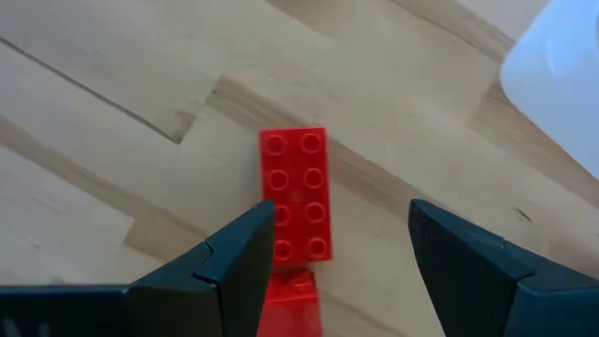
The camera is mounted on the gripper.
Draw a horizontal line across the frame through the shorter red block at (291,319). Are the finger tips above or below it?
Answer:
Above.
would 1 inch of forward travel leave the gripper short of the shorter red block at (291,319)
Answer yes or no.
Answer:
No.
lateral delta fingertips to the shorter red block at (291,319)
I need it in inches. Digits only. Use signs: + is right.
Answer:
-0.9
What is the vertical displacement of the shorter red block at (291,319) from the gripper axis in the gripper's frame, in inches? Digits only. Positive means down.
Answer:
2.3
